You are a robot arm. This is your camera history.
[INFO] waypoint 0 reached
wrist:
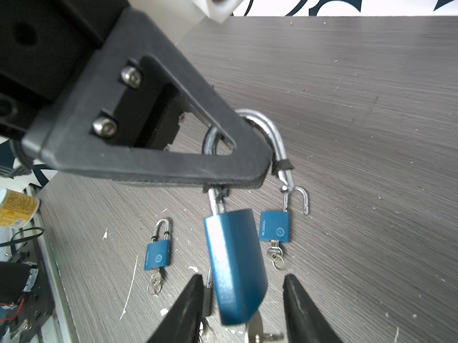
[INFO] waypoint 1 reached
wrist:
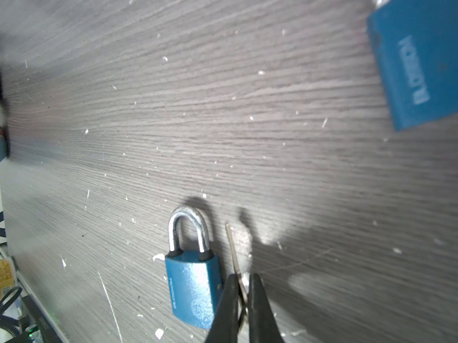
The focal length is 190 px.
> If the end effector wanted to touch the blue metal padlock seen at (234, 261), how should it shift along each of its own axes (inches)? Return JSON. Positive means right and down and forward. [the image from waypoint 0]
{"right_in": -0.1, "down_in": -1.1, "forward_in": -0.4}
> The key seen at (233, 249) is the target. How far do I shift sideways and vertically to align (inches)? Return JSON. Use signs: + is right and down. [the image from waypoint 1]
{"right_in": -0.2, "down_in": -0.3}
